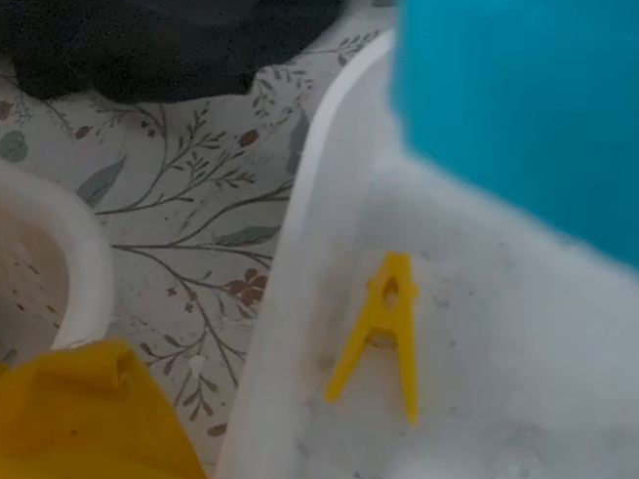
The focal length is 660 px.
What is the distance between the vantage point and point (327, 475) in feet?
0.830

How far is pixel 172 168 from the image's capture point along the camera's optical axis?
0.316 m

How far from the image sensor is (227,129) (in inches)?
12.70

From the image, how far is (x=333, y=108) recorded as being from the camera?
22.5cm

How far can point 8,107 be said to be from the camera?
0.332 m

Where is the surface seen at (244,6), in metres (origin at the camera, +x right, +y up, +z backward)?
(-0.023, 0.062, -0.194)

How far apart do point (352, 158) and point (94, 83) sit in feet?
0.478

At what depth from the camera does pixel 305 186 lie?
218mm

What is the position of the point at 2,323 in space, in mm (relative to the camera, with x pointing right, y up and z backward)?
(-145, -36, -278)

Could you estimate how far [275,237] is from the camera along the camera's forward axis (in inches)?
11.88

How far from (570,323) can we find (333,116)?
0.113m

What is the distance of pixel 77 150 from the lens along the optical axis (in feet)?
1.051

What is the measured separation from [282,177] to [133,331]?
0.094m

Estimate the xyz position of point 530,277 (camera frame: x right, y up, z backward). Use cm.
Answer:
(7.0, -1.4, -27.8)

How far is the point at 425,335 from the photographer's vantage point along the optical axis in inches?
10.68
